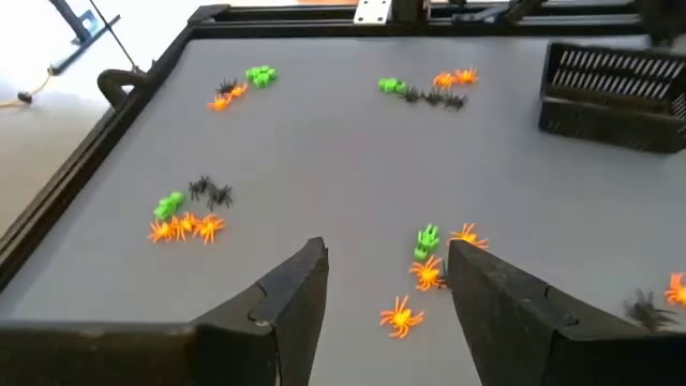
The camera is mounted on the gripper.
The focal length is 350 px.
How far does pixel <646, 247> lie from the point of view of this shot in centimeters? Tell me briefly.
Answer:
By my estimate, pixel <646, 247> is 29.5 centimetres from the camera.
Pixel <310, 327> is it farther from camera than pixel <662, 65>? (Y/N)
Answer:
N.
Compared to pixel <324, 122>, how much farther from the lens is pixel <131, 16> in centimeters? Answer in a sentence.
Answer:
How much farther pixel <131, 16> is than pixel <324, 122> from the camera: 202.1 centimetres.
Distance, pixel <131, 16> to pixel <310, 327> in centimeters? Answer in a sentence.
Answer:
The segment joining pixel <131, 16> and pixel <310, 327> has a length of 310.8 centimetres.
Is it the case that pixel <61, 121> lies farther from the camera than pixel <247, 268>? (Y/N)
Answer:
Y.
